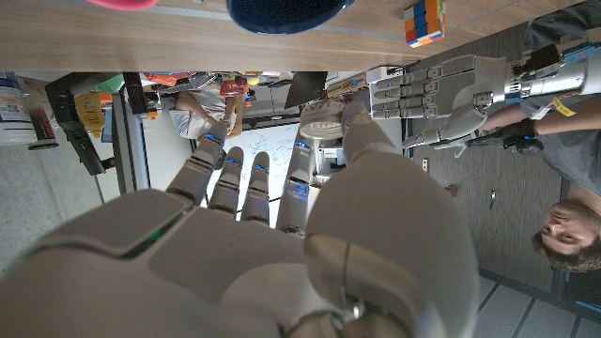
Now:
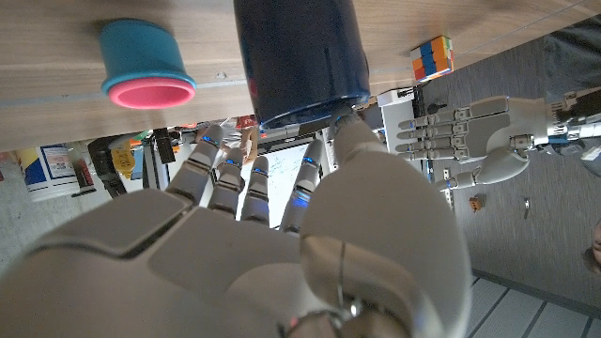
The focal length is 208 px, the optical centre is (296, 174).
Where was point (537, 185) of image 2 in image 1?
[504, 178]
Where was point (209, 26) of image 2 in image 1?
out of view
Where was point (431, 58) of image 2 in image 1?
[423, 19]
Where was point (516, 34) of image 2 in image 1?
[505, 11]
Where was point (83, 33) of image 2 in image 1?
out of view
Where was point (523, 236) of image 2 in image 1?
[486, 224]
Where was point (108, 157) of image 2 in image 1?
[70, 103]
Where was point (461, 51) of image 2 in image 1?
[453, 23]
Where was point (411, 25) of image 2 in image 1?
out of view
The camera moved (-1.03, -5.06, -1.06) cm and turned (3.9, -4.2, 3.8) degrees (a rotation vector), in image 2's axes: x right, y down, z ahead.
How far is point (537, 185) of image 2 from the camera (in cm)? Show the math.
In image 1: (504, 178)
Lens distortion: small
Corrected for the turn = (504, 178) rotated by (-3.9, 4.2, -3.8) degrees = (538, 178)
Shift in y = 178 - 185 = -7 px, too small to triangulate
Depth: about 147.2 cm
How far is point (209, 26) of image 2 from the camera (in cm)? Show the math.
In image 1: out of view, so can't triangulate
Depth: about 19.8 cm
